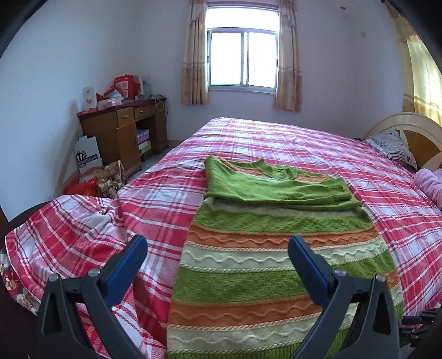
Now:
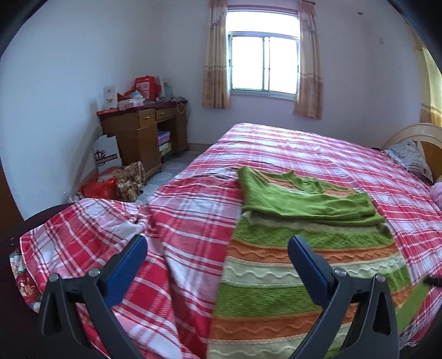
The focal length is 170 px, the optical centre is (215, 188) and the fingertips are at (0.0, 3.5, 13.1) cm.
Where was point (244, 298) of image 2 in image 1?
[202, 283]
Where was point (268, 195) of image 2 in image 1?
[233, 182]
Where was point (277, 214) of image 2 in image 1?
[239, 199]
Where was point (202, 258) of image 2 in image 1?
[163, 244]
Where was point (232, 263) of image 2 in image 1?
[191, 247]
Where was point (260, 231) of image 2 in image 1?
[222, 216]
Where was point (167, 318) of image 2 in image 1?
[127, 301]
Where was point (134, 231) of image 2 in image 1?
[102, 220]
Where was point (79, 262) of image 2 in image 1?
[55, 253]
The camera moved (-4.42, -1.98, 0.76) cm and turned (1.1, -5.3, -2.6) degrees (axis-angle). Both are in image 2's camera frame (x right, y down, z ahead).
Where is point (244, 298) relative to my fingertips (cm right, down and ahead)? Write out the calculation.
Match in image 1: (202, 283)
Lens distortion: too large to triangulate
Depth by eye ≈ 19.6 cm
Right of the camera ≈ 4.0 cm
Down from the camera ≈ 15.3 cm
From the fingertips = (right, down, depth) - fingertips = (4.0, 15.3, 19.6) - (0.0, 3.5, 13.1) = (4.0, 11.8, 6.5) cm
Would closing now pinch that exact spot? no
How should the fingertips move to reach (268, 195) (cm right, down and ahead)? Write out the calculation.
Match in image 1: (233, 182)
Lens distortion: too large to triangulate
Depth by eye ≈ 37.0 cm
Right of the camera ≈ 12.0 cm
Down from the camera ≈ 1.8 cm
From the fingertips = (right, down, depth) - fingertips = (12.0, 1.8, 37.0) - (0.0, 3.5, 13.1) = (12.0, -1.7, 23.9) cm
Would closing now pinch that exact spot? no
